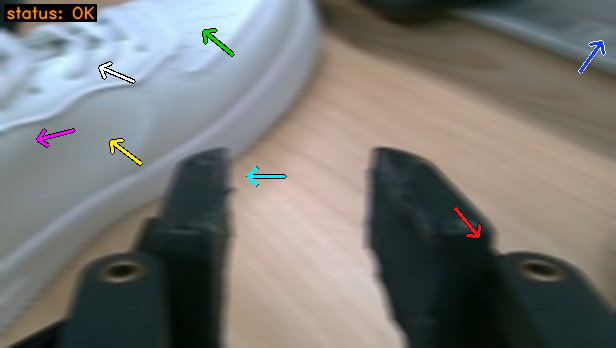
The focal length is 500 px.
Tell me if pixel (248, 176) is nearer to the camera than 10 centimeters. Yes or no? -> No.
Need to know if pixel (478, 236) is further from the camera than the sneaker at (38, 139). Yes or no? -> No.
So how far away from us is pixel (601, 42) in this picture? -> 24.8 centimeters.
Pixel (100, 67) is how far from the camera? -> 19.5 centimeters.
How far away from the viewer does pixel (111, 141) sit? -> 20.2 centimeters.
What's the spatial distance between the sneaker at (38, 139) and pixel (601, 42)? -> 25.4 centimeters.
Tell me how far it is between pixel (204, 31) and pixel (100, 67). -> 5.0 centimeters.
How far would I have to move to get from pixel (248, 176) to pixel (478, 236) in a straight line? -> 18.1 centimeters.
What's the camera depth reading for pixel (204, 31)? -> 22.1 centimeters.
